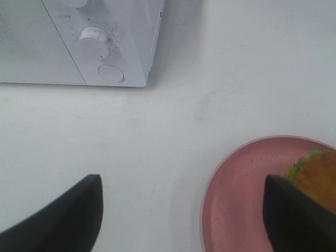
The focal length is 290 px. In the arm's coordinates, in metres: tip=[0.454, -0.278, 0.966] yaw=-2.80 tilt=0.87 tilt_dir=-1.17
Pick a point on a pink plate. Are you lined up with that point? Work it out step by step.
Pink plate: pixel (241, 206)
Spot straight below the gripper: (191, 247)
Error right in the image ≈ 0.059 m
Error up in the image ≈ 0.044 m
Image right, in the arm's axes = (cos(yaw), sin(yaw)) = (cos(-2.80), sin(-2.80)) = (-0.942, -0.335)
Image up, in the arm's axes = (-sin(yaw), cos(yaw)) = (0.335, -0.942)
Move = error right · image right + error up · image up = 0.059 · (-0.942, -0.335) + 0.044 · (0.335, -0.942) = (-0.041, -0.061) m
Goal = tip + move = (0.454, -0.278) + (-0.041, -0.061) = (0.413, -0.339) m
Distance to move = √((-0.041)² + (-0.061)²) = 0.073 m
Lined up (within 0.02 m)? 0.073 ≥ 0.02, so no
